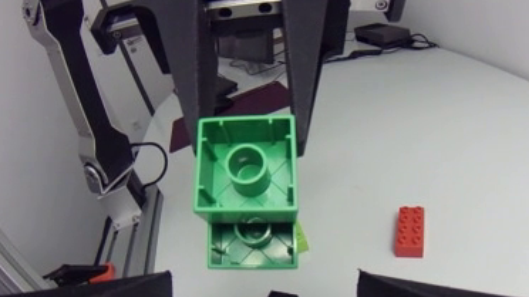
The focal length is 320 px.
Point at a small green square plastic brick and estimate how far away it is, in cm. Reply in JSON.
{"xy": [248, 246], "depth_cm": 10.3}
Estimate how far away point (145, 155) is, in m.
0.815
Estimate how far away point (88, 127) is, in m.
0.398
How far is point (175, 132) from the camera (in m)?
0.873
